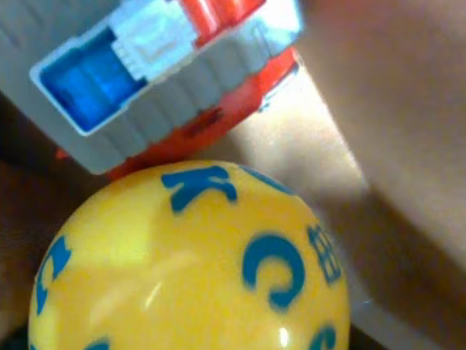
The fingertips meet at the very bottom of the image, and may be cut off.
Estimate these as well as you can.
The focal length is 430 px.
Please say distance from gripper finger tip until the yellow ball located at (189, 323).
Looks like 3.6 centimeters.

